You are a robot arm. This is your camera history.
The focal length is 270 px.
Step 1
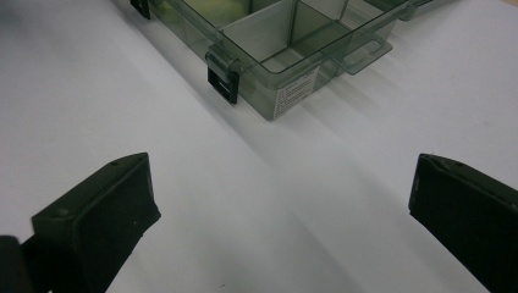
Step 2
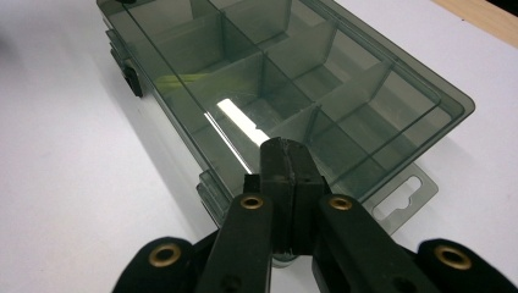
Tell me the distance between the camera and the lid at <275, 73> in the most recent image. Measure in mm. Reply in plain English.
The depth of the lid at <275, 73> in the most recent image is 158mm.

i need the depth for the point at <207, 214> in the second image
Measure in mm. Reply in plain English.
The depth at the point at <207, 214> in the second image is 150mm.

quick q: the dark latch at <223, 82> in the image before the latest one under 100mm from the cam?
No.

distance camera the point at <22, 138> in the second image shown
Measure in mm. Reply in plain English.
The point at <22, 138> in the second image shown lies at roughly 169mm from the camera.

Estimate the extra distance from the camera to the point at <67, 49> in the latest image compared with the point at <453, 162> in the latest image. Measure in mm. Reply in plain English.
The point at <67, 49> in the latest image sits deeper in the scene than the point at <453, 162> in the latest image, by 38mm.

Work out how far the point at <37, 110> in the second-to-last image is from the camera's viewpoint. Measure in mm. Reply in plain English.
The range from the camera to the point at <37, 110> in the second-to-last image is 168mm.

